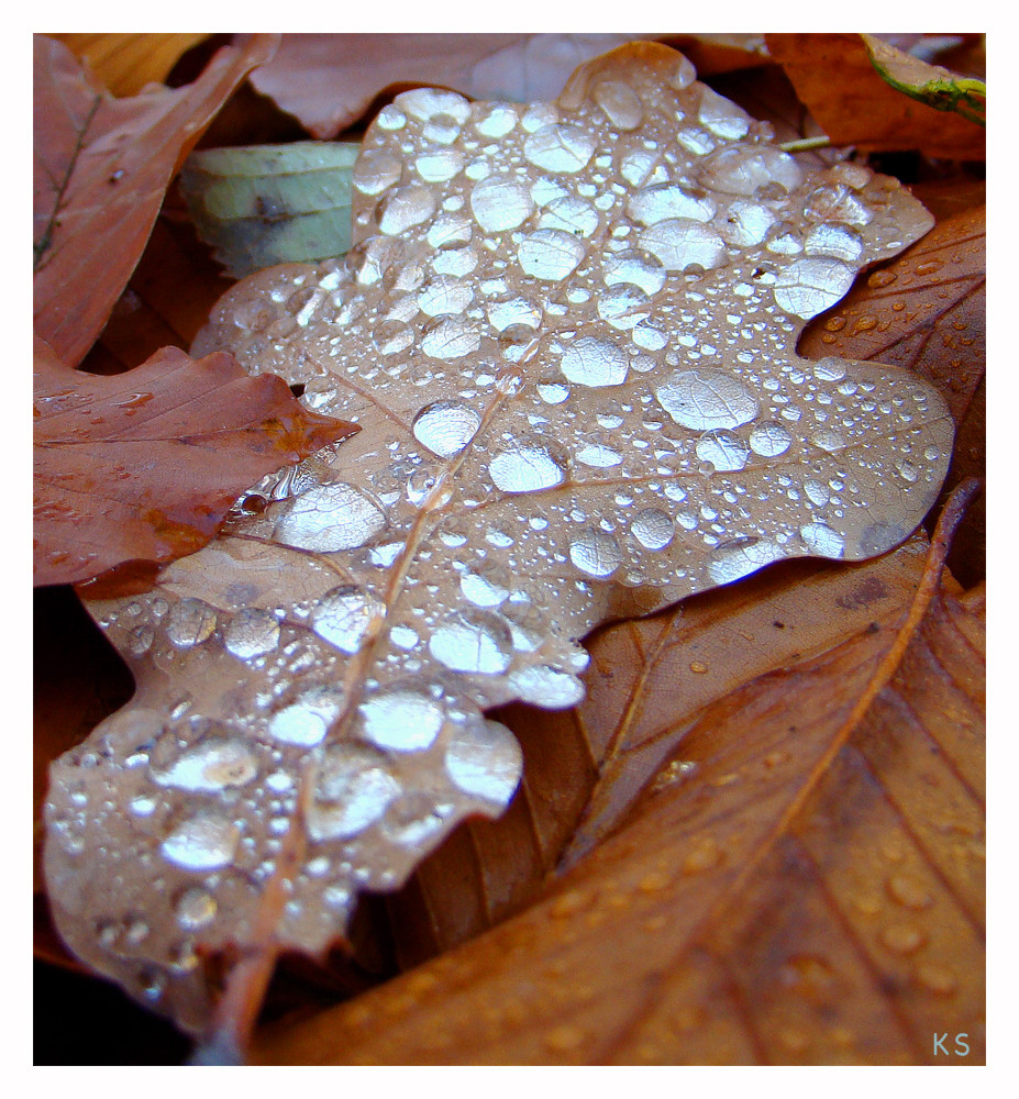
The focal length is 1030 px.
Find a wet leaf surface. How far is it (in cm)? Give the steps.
Position in the image: (477, 506)
Opposite edges: (92, 959), (777, 152)
Apparent size = √((777 − 92)² + (959 − 152)²) = 1059 px
Physical size ≈ 8.8 cm
Distance from the camera = focal length × physical size / apparent size = 1030 × 8.8 / 1059 = 8.6 cm
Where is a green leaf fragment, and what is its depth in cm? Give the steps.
Position in the image: (270, 201)
Opposite edges: (189, 208), (350, 197)
Apparent size = √((350 − 189)² + (208 − 197)²) = 161 px
Physical size ≈ 1.8 cm
Distance from the camera = focal length × physical size / apparent size = 1030 × 1.8 / 161 = 11.5 cm
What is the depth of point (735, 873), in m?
0.067
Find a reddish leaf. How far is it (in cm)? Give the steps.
Position in the image: (106, 180)
Opposite edges: (40, 335), (224, 48)
Apparent size = √((224 − 40)² + (335 − 48)²) = 341 px
Physical size ≈ 3.7 cm
Distance from the camera = focal length × physical size / apparent size = 1030 × 3.7 / 341 = 11.2 cm
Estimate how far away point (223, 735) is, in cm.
7.3
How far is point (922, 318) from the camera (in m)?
0.097
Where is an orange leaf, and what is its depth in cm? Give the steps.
Position in the image: (746, 891)
Opposite edges: (263, 1062), (977, 754)
Apparent size = √((977 − 263)² + (1062 − 754)²) = 778 px
Physical size ≈ 5.0 cm
Distance from the camera = focal length × physical size / apparent size = 1030 × 5.0 / 778 = 6.6 cm
